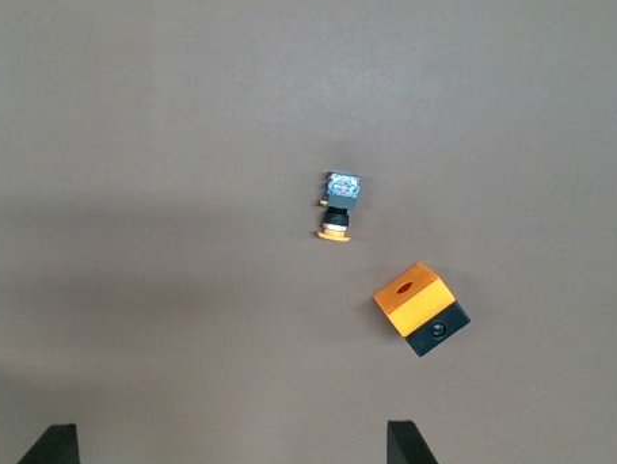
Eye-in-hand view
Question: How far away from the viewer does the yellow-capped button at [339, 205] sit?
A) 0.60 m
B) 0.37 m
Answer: A

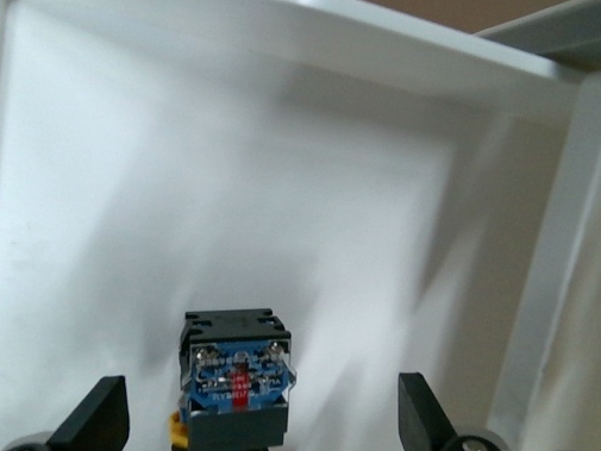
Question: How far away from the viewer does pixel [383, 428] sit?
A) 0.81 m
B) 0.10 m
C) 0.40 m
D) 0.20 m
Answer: D

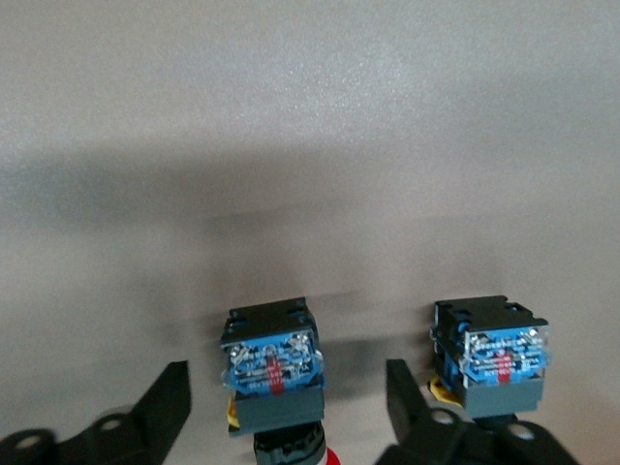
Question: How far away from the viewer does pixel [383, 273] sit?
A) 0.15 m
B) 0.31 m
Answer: A

